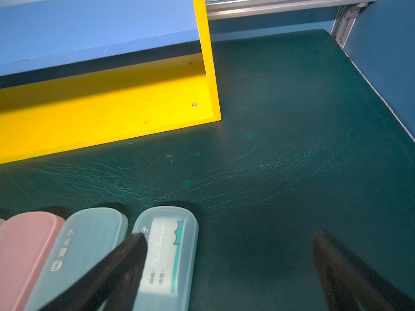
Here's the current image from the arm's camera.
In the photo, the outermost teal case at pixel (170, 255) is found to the left of the gripper.
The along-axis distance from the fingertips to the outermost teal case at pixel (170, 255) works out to 6.0 centimeters.
